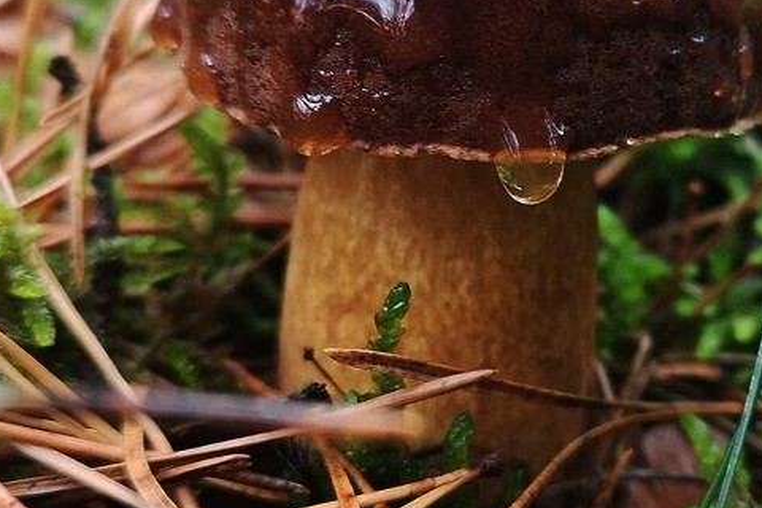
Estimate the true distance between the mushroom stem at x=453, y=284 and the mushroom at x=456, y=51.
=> 3.5cm
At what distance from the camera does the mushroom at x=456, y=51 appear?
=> 14.4cm
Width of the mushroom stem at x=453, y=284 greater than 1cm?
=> yes
